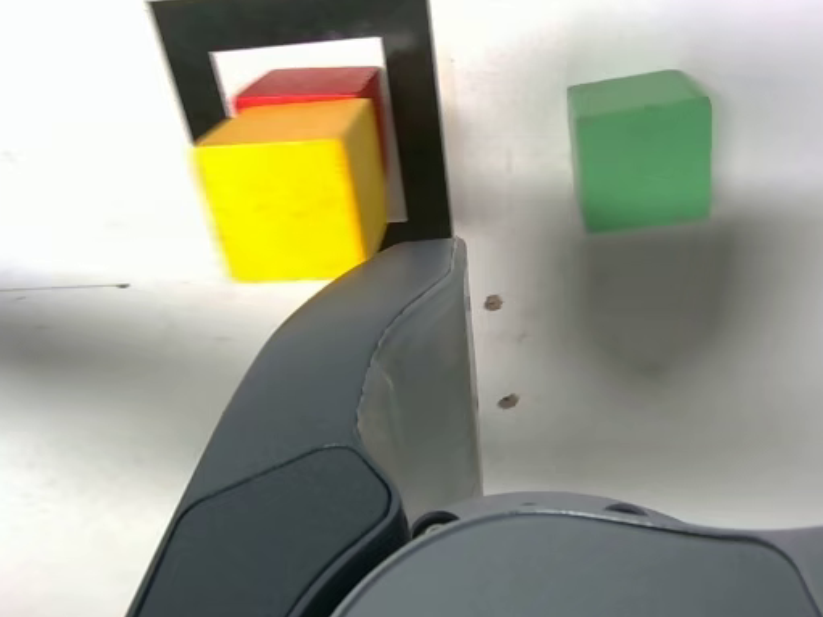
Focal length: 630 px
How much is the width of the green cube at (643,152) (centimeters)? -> 4.2 centimeters.
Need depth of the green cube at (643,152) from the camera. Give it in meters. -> 0.195 meters.
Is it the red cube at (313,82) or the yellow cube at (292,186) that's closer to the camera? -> The yellow cube.
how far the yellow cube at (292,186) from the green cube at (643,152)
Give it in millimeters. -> 107 millimeters.
